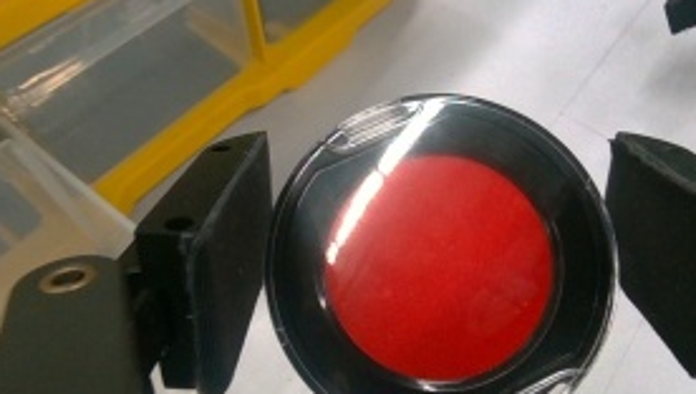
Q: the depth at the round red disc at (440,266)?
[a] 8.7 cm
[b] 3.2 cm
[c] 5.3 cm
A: [a]
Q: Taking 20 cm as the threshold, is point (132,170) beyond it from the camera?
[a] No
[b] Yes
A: [b]
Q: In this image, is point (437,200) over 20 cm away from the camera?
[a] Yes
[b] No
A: [b]
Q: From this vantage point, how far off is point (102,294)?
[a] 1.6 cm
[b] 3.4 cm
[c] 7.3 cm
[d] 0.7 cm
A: [c]
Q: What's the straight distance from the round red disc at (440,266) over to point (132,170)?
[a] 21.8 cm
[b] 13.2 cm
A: [a]
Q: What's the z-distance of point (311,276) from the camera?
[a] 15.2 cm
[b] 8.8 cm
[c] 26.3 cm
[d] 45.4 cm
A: [b]
